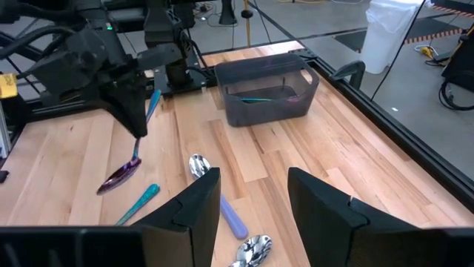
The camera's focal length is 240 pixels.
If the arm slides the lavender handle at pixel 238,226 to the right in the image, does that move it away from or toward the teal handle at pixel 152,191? Away from.
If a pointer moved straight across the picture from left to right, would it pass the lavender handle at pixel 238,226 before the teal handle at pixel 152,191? No.
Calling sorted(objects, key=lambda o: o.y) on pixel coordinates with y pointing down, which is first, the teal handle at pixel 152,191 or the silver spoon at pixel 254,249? The teal handle.
